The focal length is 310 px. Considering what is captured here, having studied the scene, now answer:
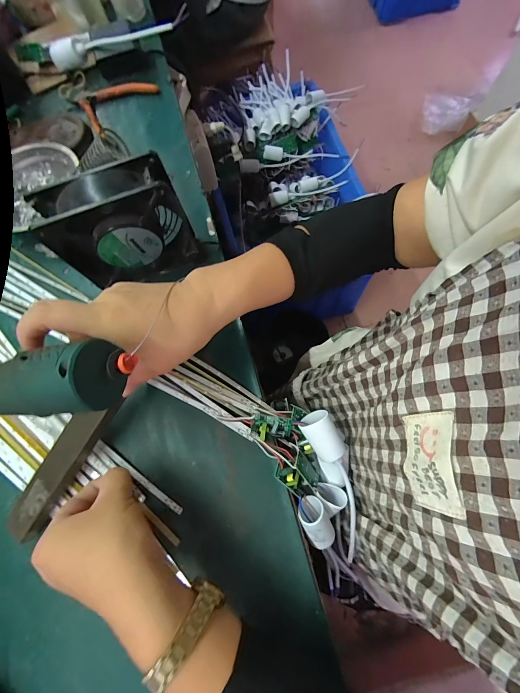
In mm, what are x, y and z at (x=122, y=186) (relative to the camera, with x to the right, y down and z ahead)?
(-113, -132, 252)

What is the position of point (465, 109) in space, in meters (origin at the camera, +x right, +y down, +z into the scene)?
(0.974, -1.122, 1.447)

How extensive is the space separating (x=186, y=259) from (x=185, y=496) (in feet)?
0.820

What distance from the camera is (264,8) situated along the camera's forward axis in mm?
850

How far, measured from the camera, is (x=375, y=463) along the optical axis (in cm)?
26.2

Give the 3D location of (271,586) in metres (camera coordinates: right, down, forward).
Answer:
(0.010, 0.213, 0.271)

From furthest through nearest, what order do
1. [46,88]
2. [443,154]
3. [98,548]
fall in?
1. [46,88]
2. [443,154]
3. [98,548]

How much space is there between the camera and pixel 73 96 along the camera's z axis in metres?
0.443

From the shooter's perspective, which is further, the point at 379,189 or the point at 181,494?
the point at 379,189

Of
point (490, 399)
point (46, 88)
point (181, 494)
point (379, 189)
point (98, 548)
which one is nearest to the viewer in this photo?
point (490, 399)

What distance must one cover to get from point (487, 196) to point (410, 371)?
12.4 cm

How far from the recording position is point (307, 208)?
79.9cm

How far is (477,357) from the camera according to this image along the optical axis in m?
0.177

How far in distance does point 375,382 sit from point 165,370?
178 mm

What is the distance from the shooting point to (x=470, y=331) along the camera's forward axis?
18.2 centimetres

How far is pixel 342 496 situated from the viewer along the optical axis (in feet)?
1.006

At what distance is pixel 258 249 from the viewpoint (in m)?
0.276

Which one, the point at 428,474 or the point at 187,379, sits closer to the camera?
the point at 428,474

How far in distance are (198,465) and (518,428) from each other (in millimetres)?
255

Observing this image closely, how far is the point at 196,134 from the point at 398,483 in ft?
1.815

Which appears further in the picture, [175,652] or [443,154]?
[443,154]

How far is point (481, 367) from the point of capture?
0.175 m

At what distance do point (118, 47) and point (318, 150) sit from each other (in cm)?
51.7
